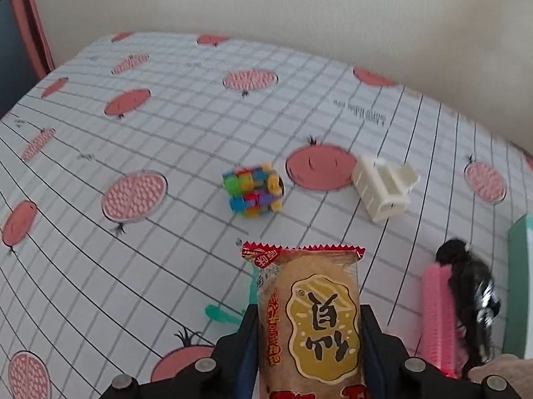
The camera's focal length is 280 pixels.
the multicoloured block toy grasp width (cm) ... 4.3
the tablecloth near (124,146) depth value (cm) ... 25.6
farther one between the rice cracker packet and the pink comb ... pink comb
